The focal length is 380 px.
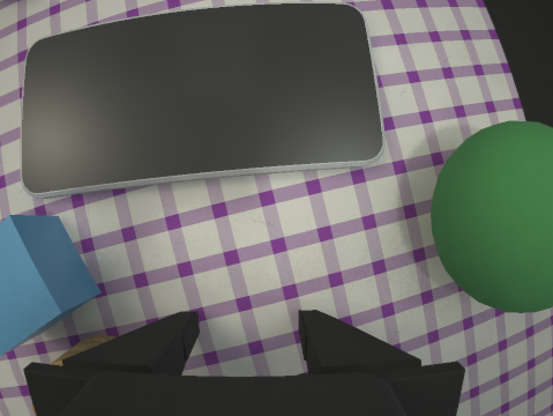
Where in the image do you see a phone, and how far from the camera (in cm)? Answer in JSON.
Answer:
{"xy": [200, 97], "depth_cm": 14.8}

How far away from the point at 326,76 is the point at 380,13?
5.1 cm

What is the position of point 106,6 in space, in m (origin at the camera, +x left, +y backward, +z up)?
(0.081, -0.154, 0.098)

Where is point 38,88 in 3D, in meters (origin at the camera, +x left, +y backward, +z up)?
(0.106, -0.142, 0.055)

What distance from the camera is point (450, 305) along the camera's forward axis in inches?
6.38

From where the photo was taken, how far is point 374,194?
161 millimetres

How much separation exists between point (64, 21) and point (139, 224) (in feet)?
0.361

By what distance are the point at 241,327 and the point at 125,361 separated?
0.227 feet

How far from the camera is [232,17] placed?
0.493ft

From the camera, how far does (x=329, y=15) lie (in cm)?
15.4

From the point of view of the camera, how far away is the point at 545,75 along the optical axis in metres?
1.185

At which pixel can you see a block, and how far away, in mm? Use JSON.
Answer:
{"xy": [22, 280], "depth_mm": 110}

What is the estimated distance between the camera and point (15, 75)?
14.9 centimetres

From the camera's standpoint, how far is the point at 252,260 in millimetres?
156

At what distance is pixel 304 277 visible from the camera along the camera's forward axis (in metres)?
0.157

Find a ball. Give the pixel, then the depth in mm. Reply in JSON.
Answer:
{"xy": [520, 216], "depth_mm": 98}

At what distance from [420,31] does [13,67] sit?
202 millimetres
